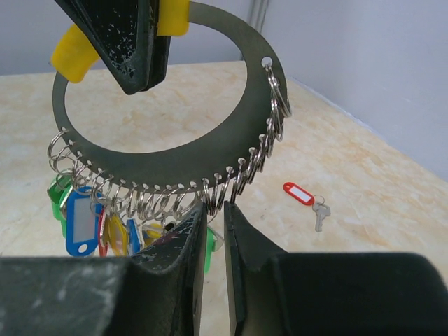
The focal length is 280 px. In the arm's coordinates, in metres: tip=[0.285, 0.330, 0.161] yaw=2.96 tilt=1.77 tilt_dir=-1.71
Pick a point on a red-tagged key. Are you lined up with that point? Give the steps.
Red-tagged key: pixel (291, 188)
Spot straight below the gripper: (217, 207)
Error right in the picture ≈ 0.128 m
Error up in the picture ≈ 0.186 m
Picture right, in the arm's axes = (cos(yaw), sin(yaw)) = (cos(2.96), sin(2.96)) = (-0.984, 0.181)
Picture up, in the arm's axes = (-sin(yaw), cos(yaw)) = (-0.181, -0.984)
Move = error right × picture right + error up × picture up = 0.128 × (-0.984, 0.181) + 0.186 × (-0.181, -0.984) = (-0.160, -0.160) m
New position = tip + move = (0.285, 0.330) + (-0.160, -0.160) = (0.125, 0.170) m
Length of the move = √((-0.160)² + (-0.160)²) = 0.226 m
Lined up (within 0.02 m)? 0.226 ≥ 0.02, so no
